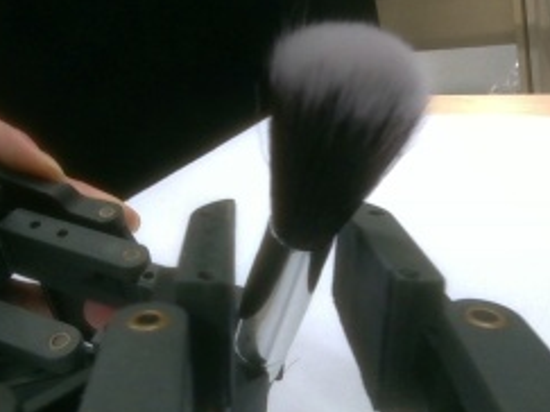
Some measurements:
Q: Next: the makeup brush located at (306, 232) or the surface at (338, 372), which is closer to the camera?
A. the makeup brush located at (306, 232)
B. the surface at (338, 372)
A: A.
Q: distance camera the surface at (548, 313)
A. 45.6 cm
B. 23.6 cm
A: B.
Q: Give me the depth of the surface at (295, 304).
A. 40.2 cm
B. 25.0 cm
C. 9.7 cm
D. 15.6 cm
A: C.
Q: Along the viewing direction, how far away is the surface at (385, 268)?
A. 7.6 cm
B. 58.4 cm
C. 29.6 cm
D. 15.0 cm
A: A.
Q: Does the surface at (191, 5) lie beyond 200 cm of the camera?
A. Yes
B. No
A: B.
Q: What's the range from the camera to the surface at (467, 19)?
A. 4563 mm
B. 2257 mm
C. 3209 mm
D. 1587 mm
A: D.
